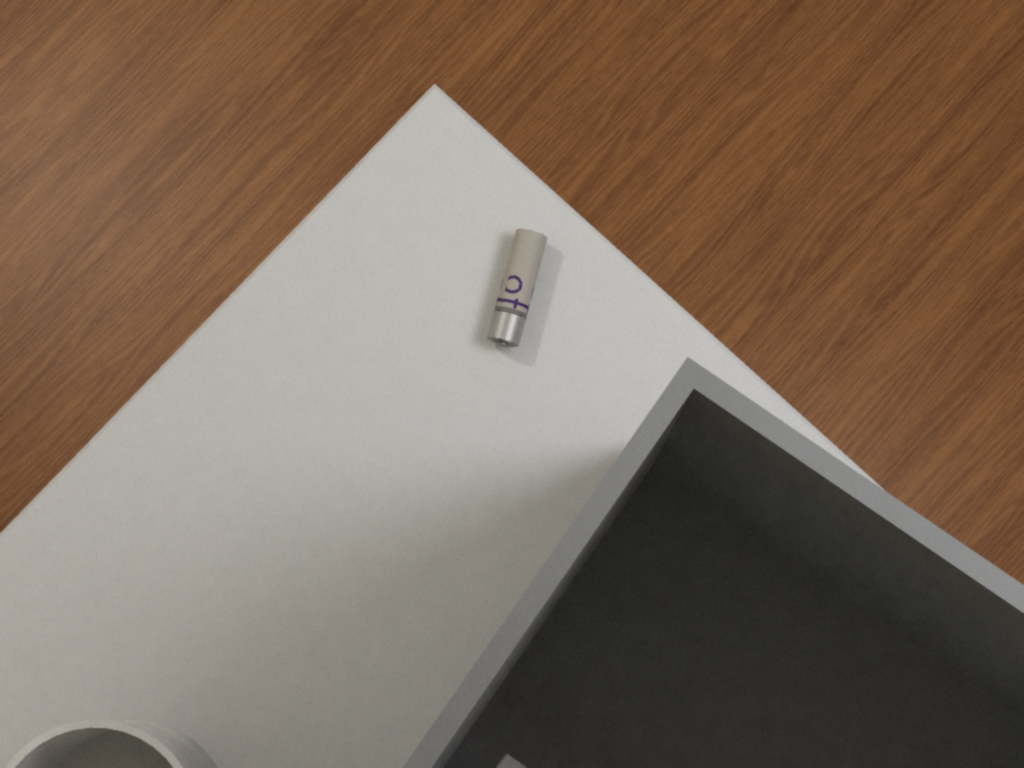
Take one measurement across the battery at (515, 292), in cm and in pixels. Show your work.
True size ≈ 5.2 cm
Endpoints: (501, 345), (532, 230)
Size in pixels = √((532 − 501)² + (345 − 230)²) = 119 px
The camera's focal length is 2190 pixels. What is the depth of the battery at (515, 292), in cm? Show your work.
Distance from the camera = focal length × true size / size in pixels = 2190 × 5.2 / 119 = 95.7 cm
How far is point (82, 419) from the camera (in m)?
1.589
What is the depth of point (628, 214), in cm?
161.1
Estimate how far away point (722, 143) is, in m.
1.620
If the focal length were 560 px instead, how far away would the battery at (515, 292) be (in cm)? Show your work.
Distance from the camera = focal length × true size / size in pixels = 560 × 5.2 / 119 = 24.5 cm
